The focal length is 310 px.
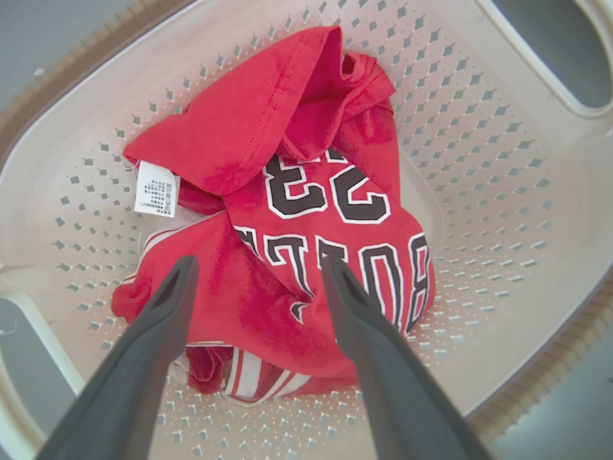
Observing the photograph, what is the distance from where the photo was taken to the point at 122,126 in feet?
0.631

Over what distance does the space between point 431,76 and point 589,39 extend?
30.3 centimetres

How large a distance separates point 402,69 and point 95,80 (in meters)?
0.183

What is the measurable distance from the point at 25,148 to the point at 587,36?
20.68 inches

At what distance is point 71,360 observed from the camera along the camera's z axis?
14.5cm

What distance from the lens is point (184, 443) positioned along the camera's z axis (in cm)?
16.2

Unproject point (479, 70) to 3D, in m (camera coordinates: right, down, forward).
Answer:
(0.092, -0.085, 0.177)

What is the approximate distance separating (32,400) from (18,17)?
1.175ft

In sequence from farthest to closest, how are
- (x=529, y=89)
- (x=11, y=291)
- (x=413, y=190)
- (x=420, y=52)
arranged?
(x=413, y=190), (x=420, y=52), (x=529, y=89), (x=11, y=291)

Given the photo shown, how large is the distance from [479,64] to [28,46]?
14.85 inches

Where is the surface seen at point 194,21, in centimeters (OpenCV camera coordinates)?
(-6.5, -12.2, 17.8)

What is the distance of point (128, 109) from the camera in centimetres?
18.7

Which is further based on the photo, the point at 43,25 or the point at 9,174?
the point at 43,25

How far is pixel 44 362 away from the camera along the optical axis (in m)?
0.220

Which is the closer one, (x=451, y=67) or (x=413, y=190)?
(x=451, y=67)

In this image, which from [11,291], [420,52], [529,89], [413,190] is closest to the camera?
[11,291]

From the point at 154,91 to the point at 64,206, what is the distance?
0.311 feet

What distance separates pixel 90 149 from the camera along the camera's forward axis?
0.186 metres

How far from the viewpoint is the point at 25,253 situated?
6.17 inches

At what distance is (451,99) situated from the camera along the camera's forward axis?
197mm

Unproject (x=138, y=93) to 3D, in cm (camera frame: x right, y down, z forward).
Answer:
(-10.4, -8.5, 18.5)

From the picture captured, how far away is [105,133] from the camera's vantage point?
18.7cm

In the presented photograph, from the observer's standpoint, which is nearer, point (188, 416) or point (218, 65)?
point (188, 416)
